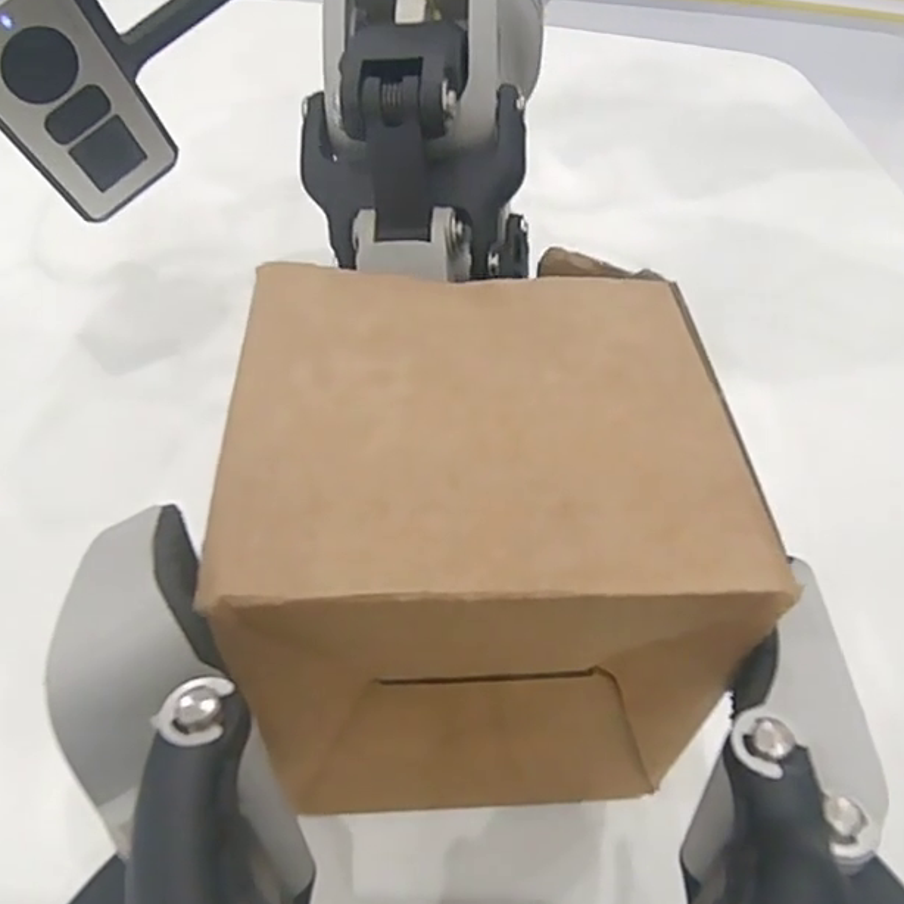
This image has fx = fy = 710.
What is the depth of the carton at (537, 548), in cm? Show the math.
Real span: about 7.9 cm
Edge pixels: (204, 535), (787, 559)
Apparent span = sqrt((787 - 204)^2 + (559 - 535)^2) = 583 px
Distance from the camera = focal length * real span / apparent span = 710 * 7.9 / 583 = 9.6 cm
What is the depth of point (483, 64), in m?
0.143
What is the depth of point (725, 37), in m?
2.195
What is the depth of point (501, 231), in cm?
16.7
